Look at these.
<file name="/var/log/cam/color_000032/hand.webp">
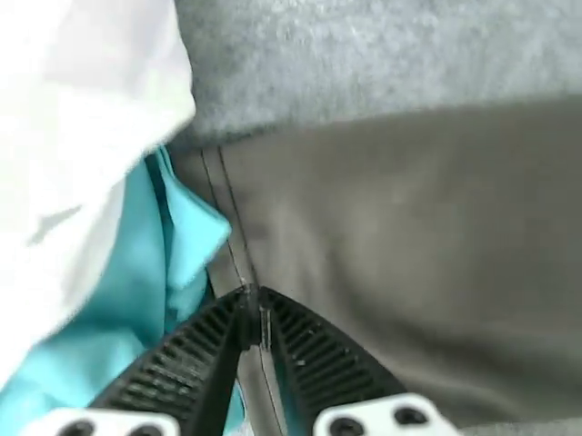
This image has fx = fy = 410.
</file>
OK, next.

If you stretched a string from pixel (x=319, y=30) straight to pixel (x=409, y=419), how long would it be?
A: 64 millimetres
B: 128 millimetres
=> B
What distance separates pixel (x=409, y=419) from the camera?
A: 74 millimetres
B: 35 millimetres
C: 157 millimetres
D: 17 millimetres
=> A
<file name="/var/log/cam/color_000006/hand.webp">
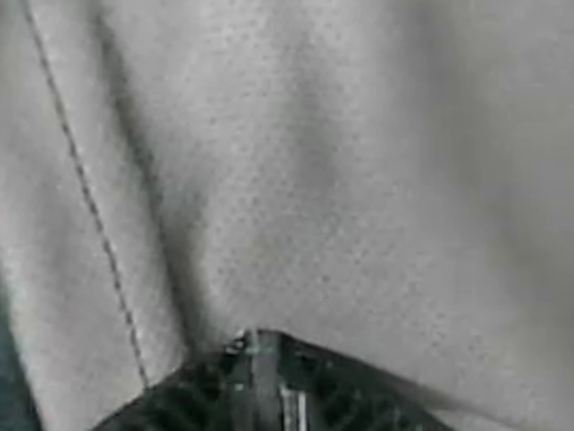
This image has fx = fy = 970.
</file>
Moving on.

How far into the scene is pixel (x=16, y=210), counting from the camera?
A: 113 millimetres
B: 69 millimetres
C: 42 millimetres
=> A
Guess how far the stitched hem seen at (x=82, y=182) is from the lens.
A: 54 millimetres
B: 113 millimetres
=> B
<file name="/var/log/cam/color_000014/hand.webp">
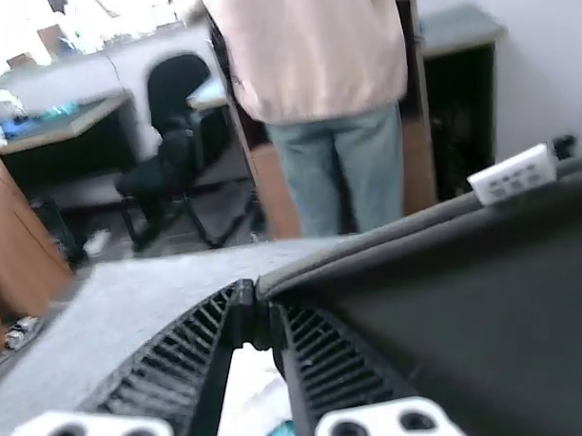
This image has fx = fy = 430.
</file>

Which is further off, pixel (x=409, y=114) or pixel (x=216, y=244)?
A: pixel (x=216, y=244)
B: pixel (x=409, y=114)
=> A
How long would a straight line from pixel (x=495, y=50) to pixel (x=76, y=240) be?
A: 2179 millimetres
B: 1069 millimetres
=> A
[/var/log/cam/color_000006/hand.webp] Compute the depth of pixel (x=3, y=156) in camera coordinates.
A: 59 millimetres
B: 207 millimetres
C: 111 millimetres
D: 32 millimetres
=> C
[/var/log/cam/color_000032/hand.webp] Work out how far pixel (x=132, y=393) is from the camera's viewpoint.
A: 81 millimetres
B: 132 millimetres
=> A
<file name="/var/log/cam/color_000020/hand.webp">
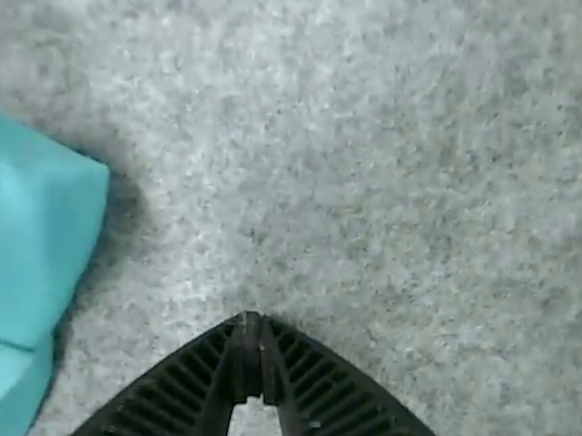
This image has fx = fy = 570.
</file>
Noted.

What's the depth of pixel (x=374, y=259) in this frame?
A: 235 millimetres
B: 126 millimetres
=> B
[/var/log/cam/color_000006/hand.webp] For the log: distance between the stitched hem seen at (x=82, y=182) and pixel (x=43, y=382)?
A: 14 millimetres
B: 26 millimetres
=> B
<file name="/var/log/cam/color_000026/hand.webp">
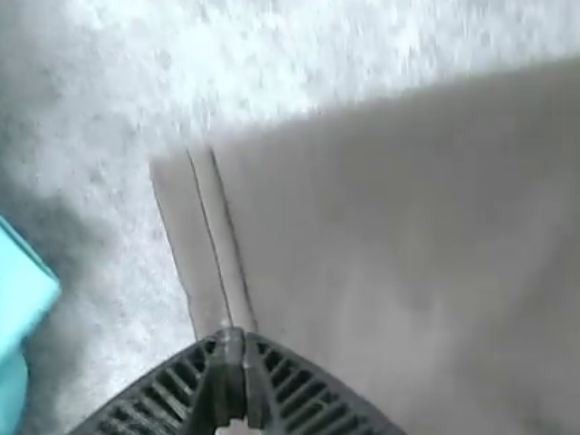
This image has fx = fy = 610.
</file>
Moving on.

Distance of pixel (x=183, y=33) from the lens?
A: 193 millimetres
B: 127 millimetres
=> A
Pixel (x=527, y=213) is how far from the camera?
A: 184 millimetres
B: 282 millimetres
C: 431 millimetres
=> A
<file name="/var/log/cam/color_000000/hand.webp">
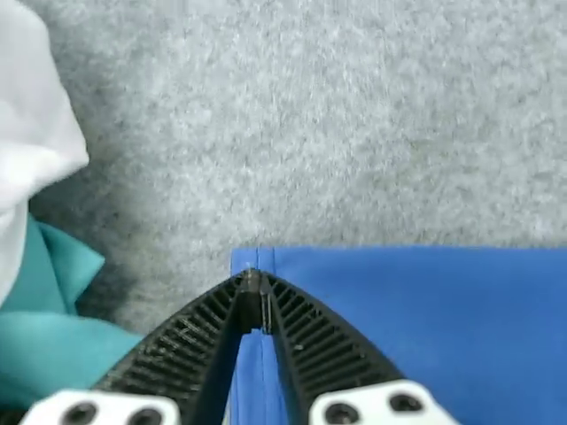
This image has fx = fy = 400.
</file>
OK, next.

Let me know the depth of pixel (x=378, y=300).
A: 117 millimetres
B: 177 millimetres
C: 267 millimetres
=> B
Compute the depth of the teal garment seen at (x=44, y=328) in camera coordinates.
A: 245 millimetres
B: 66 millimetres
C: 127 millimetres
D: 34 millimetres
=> C
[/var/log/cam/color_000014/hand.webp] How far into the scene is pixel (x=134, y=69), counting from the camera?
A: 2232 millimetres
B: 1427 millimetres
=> A
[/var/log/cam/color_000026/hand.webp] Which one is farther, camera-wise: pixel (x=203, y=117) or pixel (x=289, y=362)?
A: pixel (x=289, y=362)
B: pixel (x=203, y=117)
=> B
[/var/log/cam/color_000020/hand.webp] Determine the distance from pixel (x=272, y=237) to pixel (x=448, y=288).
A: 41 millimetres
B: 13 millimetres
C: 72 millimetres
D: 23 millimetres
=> A
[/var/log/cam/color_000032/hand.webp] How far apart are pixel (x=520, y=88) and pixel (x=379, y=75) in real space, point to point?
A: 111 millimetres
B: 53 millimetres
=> B
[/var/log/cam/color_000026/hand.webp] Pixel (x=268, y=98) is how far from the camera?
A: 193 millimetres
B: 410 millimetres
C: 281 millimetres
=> A
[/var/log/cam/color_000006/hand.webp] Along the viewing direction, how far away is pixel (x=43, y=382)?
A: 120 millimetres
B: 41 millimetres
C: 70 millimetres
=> A
